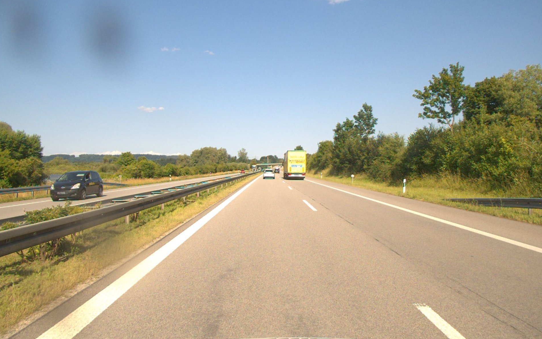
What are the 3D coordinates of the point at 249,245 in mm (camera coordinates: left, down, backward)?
(437, 1475, -9418)

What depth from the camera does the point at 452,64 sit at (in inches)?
1331

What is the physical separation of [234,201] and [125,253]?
13.7 meters

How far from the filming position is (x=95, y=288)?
19.7 ft

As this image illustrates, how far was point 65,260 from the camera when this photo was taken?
7605mm

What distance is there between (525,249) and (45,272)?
859cm

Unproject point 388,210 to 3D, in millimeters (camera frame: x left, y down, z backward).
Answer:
(-4461, 1496, -17574)

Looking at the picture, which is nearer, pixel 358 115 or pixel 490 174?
pixel 490 174

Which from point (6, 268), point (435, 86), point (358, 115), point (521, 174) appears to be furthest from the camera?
point (358, 115)

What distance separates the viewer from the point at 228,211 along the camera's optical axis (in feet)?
54.1

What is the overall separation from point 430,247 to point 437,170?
91.0 feet

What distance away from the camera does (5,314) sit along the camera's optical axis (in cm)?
479

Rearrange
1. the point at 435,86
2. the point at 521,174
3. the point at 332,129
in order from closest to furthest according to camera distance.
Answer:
the point at 521,174 → the point at 435,86 → the point at 332,129

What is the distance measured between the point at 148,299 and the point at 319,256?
356cm

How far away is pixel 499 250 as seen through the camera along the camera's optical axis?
8923mm

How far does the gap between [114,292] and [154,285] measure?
0.53 meters

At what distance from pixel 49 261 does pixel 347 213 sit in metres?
10.8

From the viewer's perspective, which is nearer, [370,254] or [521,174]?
[370,254]

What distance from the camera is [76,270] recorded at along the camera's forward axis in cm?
689

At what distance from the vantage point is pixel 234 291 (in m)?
5.86

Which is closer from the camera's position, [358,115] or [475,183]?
[475,183]

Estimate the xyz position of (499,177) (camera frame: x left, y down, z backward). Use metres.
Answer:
(-12.17, 0.42, -24.49)

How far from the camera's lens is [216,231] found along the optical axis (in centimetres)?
1139
